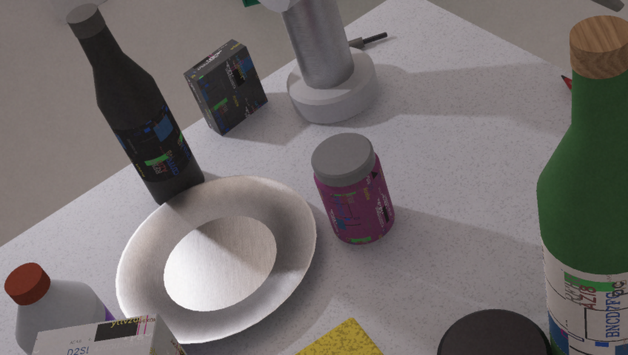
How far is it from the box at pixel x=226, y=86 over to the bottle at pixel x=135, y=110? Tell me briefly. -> ~14.9cm
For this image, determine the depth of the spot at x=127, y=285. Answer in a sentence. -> Its depth is about 75.3cm.
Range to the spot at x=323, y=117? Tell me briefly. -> About 85.3cm from the camera.
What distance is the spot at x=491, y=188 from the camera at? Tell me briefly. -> 73.8cm, roughly.
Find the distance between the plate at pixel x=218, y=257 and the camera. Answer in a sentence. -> It's 76.4cm away.
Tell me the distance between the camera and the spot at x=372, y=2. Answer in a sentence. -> It's 223.5cm away.
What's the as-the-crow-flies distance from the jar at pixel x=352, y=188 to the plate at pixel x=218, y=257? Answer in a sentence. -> That's roughly 17.0cm.
